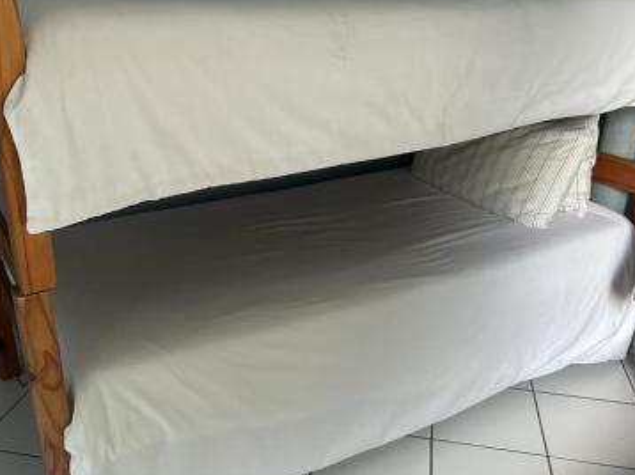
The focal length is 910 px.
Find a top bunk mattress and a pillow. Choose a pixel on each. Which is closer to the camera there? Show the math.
Top bunk mattress: at (314, 77), depth ≈ 182.5 cm
Pillow: at (518, 171), depth ≈ 262.6 cm
Comparison: 182.5 < 262.6
Answer: top bunk mattress
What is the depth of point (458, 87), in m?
1.998
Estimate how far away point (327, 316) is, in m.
2.163
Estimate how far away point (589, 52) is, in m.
2.200
